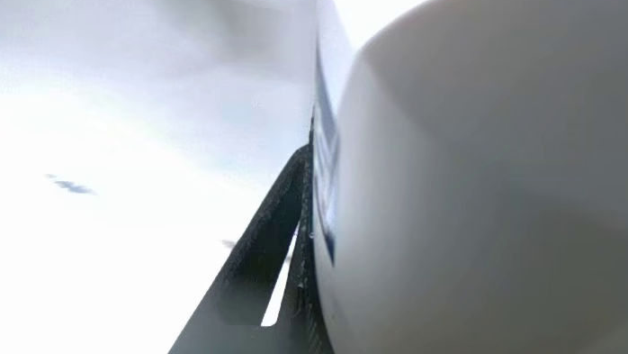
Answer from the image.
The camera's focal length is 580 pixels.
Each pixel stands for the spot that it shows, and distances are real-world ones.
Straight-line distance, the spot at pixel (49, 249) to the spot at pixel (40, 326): 0.03 meters.
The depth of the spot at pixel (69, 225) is 0.28 meters.
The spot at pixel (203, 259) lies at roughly 0.28 meters from the camera.
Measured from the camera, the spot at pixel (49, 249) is 0.27 meters away.
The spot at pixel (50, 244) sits 0.27 meters from the camera.
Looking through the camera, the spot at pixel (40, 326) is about 0.26 meters away.
